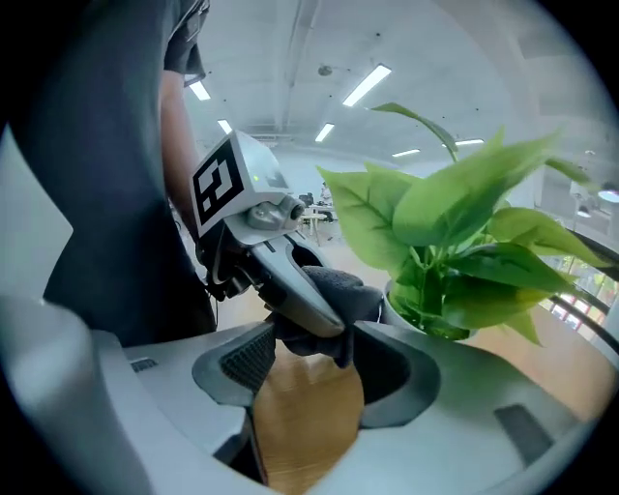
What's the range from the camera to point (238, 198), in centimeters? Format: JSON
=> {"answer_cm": 11.5}
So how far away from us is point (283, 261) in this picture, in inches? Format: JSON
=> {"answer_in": 5.3}
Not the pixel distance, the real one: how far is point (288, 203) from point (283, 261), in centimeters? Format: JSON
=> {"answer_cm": 6.2}
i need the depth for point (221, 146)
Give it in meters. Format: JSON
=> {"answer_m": 0.112}
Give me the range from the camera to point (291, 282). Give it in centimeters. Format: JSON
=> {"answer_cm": 12.6}
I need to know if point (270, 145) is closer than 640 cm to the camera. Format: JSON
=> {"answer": true}
